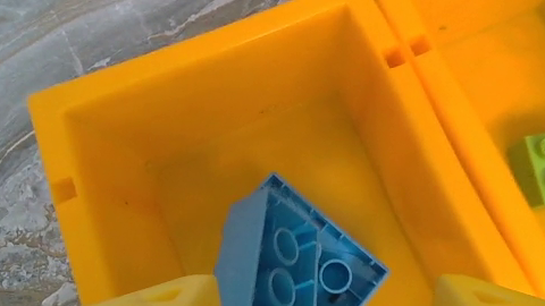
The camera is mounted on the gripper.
- Pushing the orange bin at (535, 23) from its right side in the image, would it travel toward the middle or the edge of the photo?
- the middle
- For the quickest grab of the orange bin at (535, 23), should the gripper parked at the left or right edge of the picture be used?
- right
